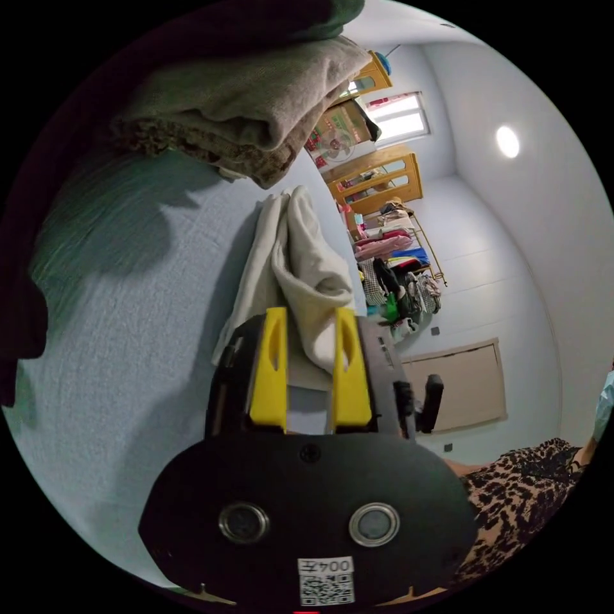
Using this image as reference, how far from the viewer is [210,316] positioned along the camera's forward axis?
167mm

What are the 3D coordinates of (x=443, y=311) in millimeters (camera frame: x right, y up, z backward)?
(1864, -53, -2050)

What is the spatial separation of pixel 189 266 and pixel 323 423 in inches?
12.74

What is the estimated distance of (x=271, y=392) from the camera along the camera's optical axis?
68 millimetres

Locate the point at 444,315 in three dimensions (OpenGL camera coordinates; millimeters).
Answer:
(1874, -96, -2032)

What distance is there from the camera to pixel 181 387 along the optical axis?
0.122 m

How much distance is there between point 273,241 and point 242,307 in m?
0.103

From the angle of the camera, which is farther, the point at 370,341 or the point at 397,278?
the point at 397,278

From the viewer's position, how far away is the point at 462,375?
1737 mm

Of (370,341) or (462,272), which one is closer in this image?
(370,341)

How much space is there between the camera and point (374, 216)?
270.9cm

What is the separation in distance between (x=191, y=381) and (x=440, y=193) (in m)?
4.059

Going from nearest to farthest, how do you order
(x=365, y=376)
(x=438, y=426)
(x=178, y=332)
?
(x=365, y=376), (x=178, y=332), (x=438, y=426)

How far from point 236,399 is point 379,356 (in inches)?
2.70

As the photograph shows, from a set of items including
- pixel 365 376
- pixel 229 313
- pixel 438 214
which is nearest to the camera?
pixel 365 376

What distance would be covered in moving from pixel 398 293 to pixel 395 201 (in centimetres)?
175.2

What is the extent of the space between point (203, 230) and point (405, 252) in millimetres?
2334

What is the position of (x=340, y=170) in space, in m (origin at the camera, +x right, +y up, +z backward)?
(0.561, 2.350, -2.572)

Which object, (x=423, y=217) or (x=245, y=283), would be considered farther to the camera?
(x=423, y=217)

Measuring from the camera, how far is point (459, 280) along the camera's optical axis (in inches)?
78.64

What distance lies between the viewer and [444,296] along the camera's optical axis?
6.809ft

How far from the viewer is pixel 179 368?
0.126 meters

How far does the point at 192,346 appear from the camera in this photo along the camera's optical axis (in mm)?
142
